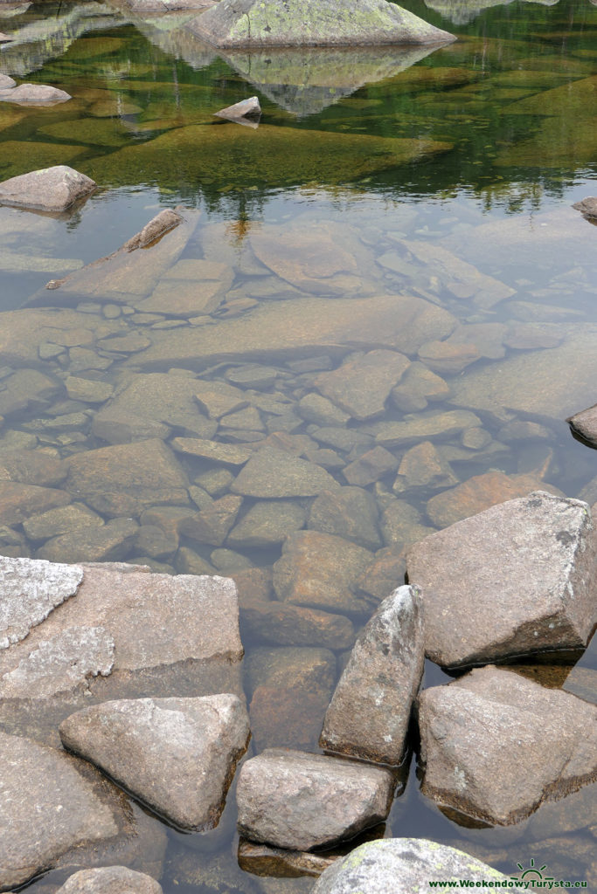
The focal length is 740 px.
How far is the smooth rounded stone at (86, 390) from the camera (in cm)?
579.7
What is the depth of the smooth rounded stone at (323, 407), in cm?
556.2
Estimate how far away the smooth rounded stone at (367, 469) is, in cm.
505.9
